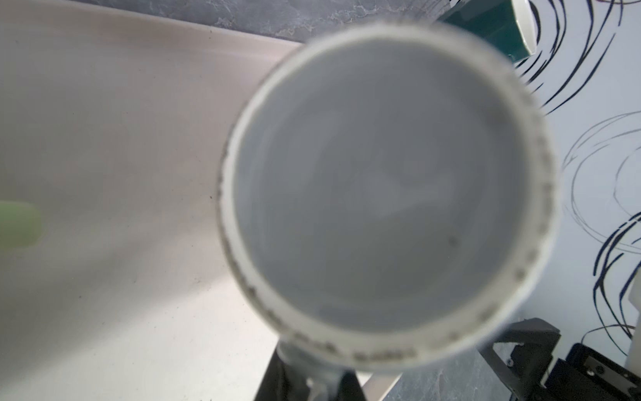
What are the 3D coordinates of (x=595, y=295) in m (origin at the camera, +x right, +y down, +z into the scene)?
(0.472, 0.151, 0.465)

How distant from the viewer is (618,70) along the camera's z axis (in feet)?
1.29

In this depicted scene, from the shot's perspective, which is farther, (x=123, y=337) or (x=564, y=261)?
(x=564, y=261)

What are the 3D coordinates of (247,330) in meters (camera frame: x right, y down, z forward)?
(-0.045, 0.075, 0.159)

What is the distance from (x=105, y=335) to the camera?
0.12m

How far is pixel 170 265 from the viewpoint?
136mm

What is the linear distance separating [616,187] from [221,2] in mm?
592

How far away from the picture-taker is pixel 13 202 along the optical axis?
0.10 metres

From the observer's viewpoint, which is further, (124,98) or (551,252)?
(551,252)

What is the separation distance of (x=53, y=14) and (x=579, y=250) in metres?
0.69

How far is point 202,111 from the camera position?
15.5cm

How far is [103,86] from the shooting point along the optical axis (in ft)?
0.41

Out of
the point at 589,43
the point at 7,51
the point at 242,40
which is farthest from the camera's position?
the point at 589,43

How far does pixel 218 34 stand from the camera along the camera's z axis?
0.16 meters

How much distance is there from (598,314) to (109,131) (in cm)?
71.3

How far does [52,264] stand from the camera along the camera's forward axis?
107 millimetres

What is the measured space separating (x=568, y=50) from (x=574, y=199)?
22.7 centimetres

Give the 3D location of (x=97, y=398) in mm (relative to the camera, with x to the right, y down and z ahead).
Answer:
(-99, 82, 112)

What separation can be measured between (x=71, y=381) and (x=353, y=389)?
12.5cm

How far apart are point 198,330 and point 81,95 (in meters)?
0.13

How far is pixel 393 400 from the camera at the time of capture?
24.1 centimetres

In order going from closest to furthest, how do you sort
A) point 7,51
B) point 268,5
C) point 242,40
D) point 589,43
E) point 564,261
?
point 7,51, point 242,40, point 268,5, point 589,43, point 564,261

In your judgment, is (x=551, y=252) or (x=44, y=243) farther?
(x=551, y=252)
